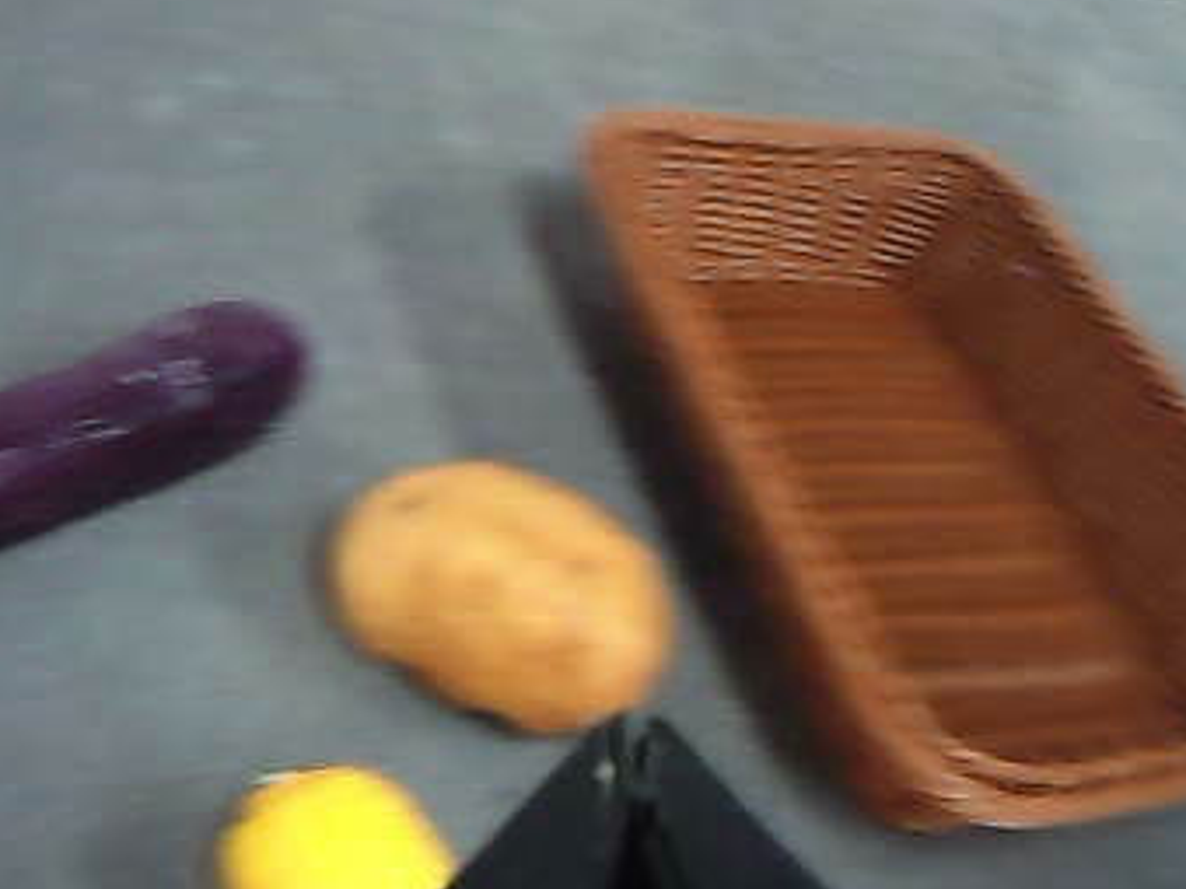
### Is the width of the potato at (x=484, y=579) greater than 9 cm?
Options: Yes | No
No

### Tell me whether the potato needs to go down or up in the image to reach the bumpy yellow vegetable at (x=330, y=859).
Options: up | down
down

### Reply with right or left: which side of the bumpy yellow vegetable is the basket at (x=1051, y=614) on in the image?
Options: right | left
right

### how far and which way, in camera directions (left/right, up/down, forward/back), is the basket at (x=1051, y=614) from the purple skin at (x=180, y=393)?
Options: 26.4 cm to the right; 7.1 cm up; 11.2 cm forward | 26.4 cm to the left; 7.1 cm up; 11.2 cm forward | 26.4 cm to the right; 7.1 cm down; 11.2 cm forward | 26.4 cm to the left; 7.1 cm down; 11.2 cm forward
26.4 cm to the right; 7.1 cm down; 11.2 cm forward

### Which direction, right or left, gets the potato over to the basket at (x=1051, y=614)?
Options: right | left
right

